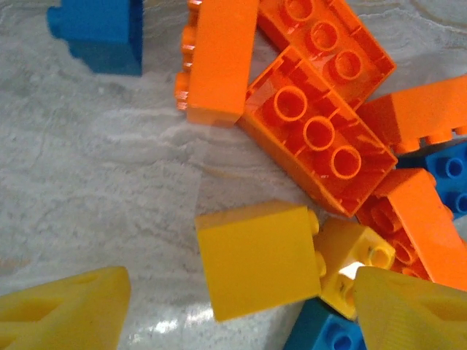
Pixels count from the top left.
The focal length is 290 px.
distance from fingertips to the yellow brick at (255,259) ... 0.4 inches
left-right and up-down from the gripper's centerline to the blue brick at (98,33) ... left 1.7 inches, up 2.9 inches
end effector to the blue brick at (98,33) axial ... 1.1 inches
